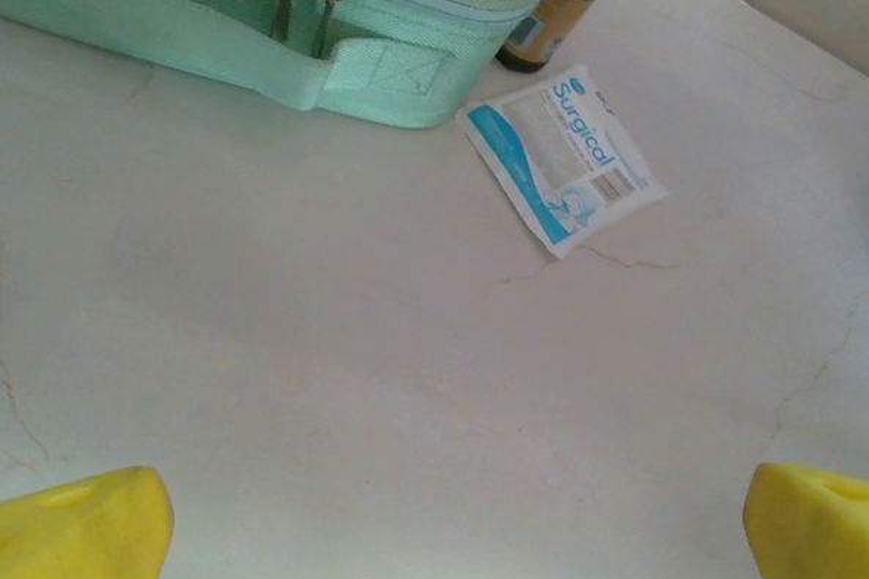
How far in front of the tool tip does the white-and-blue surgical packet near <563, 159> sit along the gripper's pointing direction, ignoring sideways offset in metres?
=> 0.254
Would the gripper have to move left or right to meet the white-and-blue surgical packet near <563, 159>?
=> right
